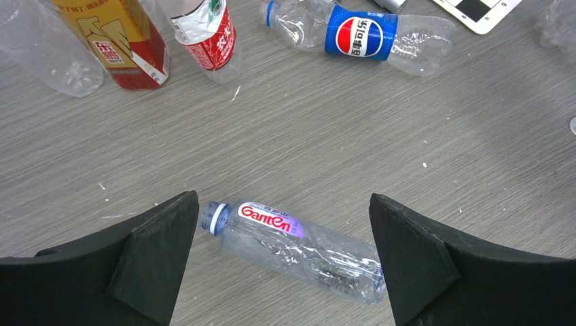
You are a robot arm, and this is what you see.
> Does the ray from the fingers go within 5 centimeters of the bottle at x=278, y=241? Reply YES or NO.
NO
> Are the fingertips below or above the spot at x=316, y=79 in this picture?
below
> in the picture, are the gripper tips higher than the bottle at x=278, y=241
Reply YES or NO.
YES
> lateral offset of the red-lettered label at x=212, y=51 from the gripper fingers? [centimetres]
left by 7.2
